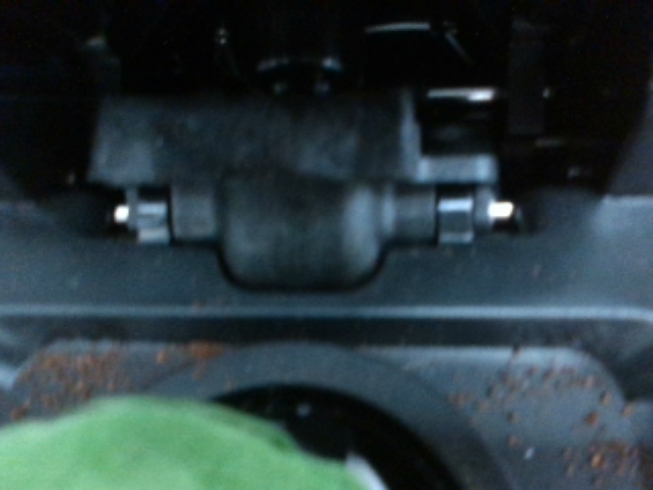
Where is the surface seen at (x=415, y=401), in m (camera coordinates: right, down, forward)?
(0.010, 0.020, 0.079)

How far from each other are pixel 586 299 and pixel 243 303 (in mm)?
45

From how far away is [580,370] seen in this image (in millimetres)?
86

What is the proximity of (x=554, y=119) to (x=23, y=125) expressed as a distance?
3.16 inches

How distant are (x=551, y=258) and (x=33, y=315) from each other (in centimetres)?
7.2

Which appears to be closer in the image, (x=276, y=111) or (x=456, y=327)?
(x=276, y=111)

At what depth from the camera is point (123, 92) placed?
0.102m

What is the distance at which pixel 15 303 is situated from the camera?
8.9 centimetres

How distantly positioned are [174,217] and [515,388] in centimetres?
5.3

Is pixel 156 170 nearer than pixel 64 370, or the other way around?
pixel 156 170

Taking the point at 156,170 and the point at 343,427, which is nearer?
the point at 156,170

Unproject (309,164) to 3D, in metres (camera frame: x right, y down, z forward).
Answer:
(-0.003, -0.008, 0.060)

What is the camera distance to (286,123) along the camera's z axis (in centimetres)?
6.1

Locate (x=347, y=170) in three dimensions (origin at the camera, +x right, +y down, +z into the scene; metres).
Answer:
(0.001, -0.007, 0.059)

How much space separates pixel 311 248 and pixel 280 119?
1.01 inches

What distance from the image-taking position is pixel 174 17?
0.109m

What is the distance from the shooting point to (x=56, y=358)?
0.093 m

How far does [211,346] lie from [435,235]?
0.119 ft

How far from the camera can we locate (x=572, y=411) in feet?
0.274

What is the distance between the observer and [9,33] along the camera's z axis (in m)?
0.086

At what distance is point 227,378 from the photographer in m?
0.082
